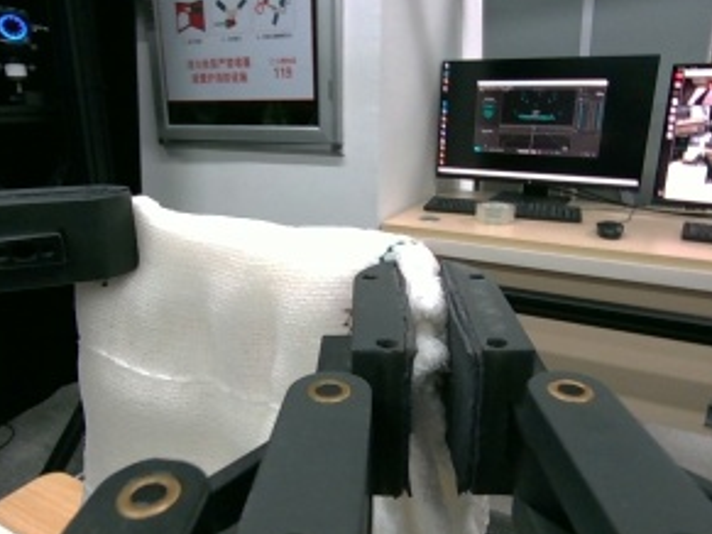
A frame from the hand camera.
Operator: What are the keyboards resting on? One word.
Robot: Desk
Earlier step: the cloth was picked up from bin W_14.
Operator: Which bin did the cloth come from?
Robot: Bin W_14
Operator: How far does the towel located at 223,334 lie from the point of view of this shot? I need it in centimeters.
Robot: 14.8 centimeters
Operator: Looking from the camera, how much further away is point 529,160 than point 275,248? I need it in centimeters.
Robot: 144.2 centimeters
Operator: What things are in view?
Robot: A white cloth, black grippers, monitors, keyboards, a mouse, a desk and a framed wall poster are in view.
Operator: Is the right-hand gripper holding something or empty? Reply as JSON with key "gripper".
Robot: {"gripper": "holding something"}
